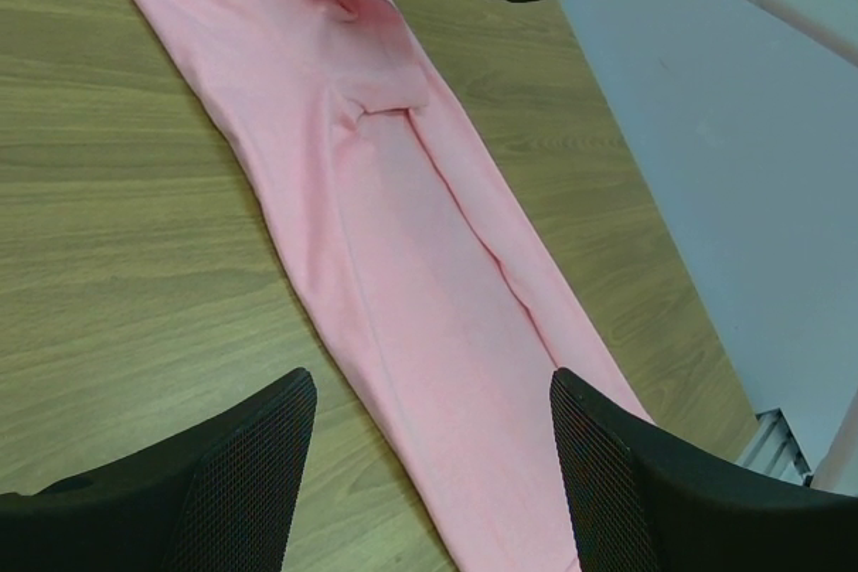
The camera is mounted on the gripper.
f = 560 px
Straight-line range from the fingertips to the cloth @ (441,305): ten inches.
